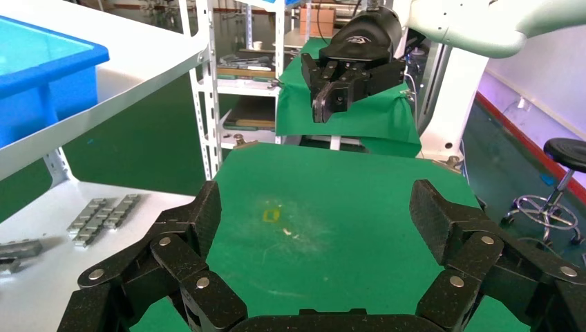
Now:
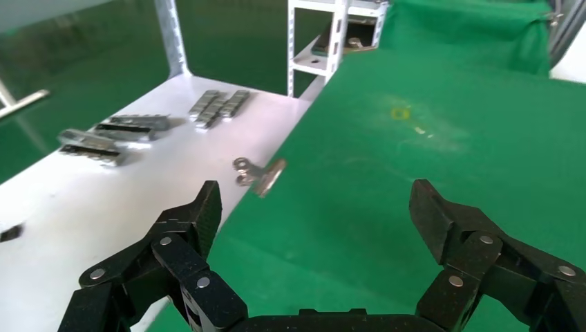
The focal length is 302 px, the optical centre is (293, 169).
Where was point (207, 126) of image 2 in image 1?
[87, 243]
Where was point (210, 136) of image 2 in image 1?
[91, 254]
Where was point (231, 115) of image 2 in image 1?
[117, 225]
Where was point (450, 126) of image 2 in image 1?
[315, 223]
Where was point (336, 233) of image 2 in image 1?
out of view
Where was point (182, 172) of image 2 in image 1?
[48, 308]
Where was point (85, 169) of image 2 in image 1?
out of view
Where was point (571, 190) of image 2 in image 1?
[408, 275]
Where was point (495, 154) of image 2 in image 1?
[350, 248]
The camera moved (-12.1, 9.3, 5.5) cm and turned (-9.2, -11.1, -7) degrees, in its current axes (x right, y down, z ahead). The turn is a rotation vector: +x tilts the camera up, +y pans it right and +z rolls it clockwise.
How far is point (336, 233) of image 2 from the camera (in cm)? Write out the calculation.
In image 1: out of view, so can't triangulate
Estimated depth: about 34.2 cm
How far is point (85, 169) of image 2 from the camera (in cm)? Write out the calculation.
In image 1: out of view, so can't triangulate
Estimated depth: about 53.0 cm
